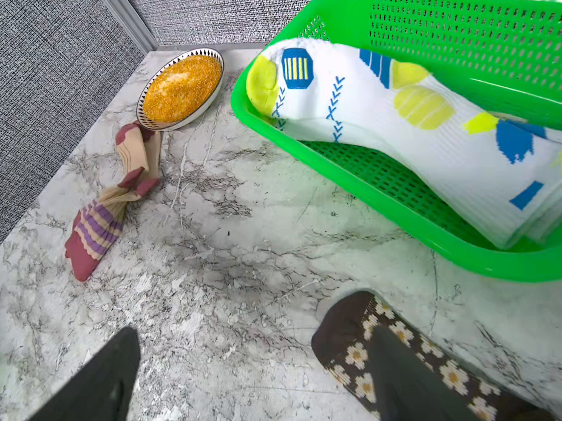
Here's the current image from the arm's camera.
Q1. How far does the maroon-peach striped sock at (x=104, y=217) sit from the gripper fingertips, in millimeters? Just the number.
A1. 443

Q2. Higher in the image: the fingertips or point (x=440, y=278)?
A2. point (x=440, y=278)

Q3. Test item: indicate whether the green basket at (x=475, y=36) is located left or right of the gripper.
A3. right

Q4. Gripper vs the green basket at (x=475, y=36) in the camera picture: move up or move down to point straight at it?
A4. up

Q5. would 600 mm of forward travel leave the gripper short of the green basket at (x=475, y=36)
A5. no

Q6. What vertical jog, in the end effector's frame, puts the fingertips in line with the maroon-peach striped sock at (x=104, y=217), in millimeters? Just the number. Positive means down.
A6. 167

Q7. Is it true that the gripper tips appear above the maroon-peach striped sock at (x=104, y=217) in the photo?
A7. no

